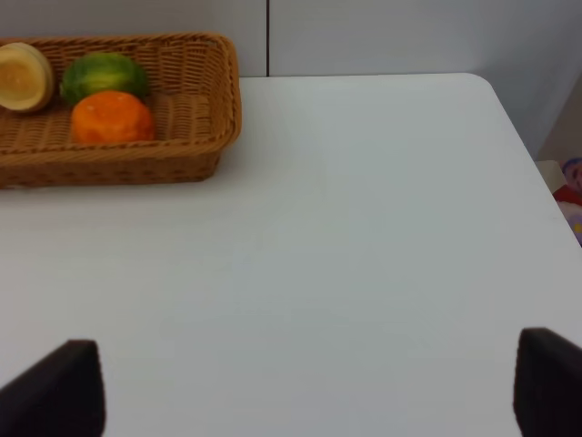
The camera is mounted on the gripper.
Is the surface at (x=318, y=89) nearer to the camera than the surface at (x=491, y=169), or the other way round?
surface at (x=491, y=169)
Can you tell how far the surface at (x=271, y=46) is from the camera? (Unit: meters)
0.652
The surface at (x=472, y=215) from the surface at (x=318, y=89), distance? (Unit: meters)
0.253
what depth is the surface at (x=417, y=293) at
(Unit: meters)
0.456
